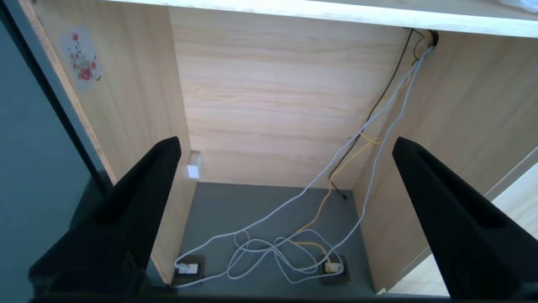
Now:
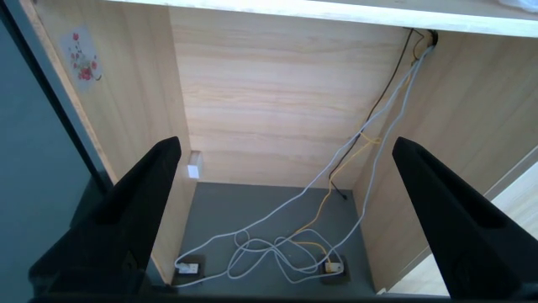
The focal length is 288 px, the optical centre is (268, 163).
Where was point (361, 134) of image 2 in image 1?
[361, 134]
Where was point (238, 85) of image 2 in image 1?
[238, 85]
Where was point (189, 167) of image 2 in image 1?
[189, 168]
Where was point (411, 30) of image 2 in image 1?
[411, 30]
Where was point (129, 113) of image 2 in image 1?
[129, 113]
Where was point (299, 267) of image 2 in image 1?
[299, 267]
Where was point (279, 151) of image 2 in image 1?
[279, 151]
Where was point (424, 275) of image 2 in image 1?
[425, 275]
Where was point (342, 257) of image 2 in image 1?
[342, 258]
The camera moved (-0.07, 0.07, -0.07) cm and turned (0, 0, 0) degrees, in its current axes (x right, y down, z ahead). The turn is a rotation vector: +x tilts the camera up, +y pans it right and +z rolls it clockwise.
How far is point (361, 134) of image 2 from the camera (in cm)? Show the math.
Same point in image 1: (361, 134)
Lens distortion: small
With the camera's turn undone = (361, 134) rotated by (0, 0, 0) degrees = (361, 134)
Parallax in x = 361 − 361 = 0 px, too small to triangulate
Depth by eye ≈ 103.6 cm
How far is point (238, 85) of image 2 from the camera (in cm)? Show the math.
Same point in image 1: (238, 85)
Lens distortion: small
With the camera's turn undone = (238, 85) rotated by (0, 0, 0) degrees = (238, 85)
Parallax in x = 238 − 238 = 0 px, too small to triangulate
Depth by eye ≈ 89.6 cm
